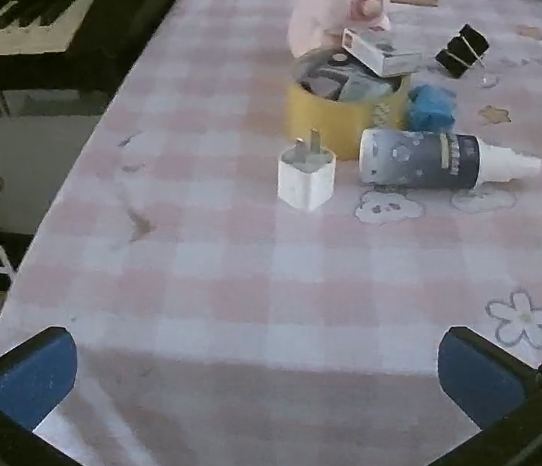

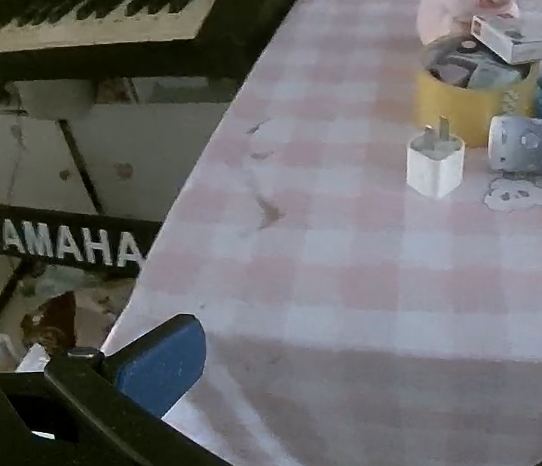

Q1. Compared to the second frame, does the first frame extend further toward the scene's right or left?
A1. right

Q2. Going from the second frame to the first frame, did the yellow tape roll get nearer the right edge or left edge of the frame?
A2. left edge

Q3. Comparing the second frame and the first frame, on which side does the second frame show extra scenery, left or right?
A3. left

